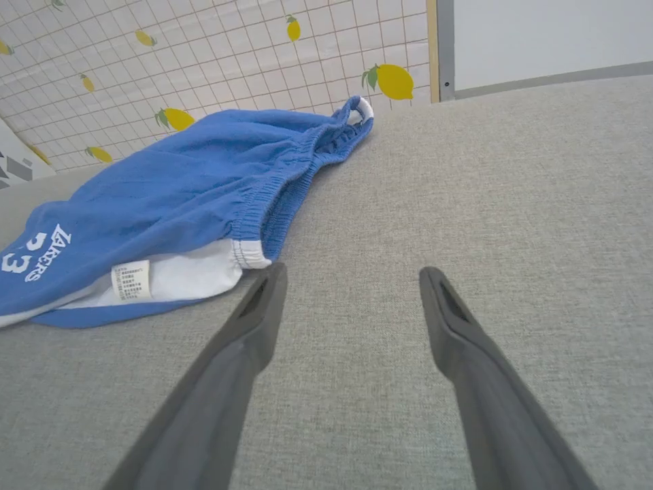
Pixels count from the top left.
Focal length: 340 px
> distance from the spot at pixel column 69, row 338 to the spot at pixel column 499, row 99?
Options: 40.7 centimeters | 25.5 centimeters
40.7 centimeters
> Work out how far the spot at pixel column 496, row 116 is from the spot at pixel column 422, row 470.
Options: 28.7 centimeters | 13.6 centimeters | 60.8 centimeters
28.7 centimeters
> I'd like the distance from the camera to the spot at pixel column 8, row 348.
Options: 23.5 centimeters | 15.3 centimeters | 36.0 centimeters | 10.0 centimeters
23.5 centimeters
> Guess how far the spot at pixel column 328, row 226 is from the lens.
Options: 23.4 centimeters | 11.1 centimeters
23.4 centimeters
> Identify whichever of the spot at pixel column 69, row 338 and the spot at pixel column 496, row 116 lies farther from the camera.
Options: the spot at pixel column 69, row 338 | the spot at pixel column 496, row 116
the spot at pixel column 496, row 116
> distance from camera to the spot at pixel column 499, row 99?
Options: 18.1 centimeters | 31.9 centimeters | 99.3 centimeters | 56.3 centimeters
31.9 centimeters
